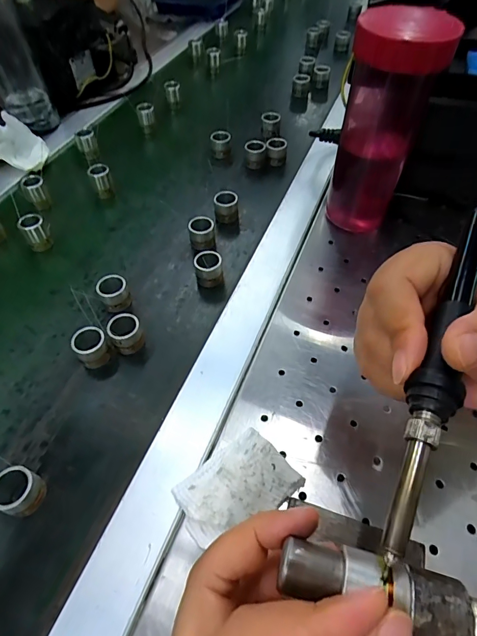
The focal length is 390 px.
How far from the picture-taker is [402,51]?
0.258 metres

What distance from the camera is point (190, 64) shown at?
723 mm

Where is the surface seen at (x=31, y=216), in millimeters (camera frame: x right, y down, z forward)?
(-200, -98, 378)

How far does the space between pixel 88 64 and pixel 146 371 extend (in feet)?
1.804

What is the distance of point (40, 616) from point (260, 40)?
1.190 metres

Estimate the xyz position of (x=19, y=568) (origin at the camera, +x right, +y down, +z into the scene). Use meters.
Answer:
(-0.129, 0.148, 0.232)

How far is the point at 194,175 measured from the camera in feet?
1.569

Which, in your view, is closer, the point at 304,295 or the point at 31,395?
the point at 31,395

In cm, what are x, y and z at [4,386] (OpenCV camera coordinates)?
(-18.0, 5.3, 30.3)

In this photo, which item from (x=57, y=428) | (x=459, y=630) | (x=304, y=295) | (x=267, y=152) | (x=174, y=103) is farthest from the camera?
(x=174, y=103)

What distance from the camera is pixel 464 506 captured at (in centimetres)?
24.2

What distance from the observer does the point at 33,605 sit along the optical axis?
22.0 cm

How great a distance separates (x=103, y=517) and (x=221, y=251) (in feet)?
0.801

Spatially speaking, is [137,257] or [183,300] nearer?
[183,300]

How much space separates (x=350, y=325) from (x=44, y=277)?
0.948 ft

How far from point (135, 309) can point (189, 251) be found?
83 millimetres

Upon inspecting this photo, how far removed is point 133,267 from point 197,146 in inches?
9.15

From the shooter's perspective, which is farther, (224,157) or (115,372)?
(224,157)

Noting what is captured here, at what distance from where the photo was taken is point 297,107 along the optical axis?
62.8 centimetres

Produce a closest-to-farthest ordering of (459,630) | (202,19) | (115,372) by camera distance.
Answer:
(459,630), (115,372), (202,19)

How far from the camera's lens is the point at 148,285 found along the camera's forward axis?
1.186 feet

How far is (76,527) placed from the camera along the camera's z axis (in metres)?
0.245

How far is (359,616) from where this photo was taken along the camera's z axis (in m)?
0.121
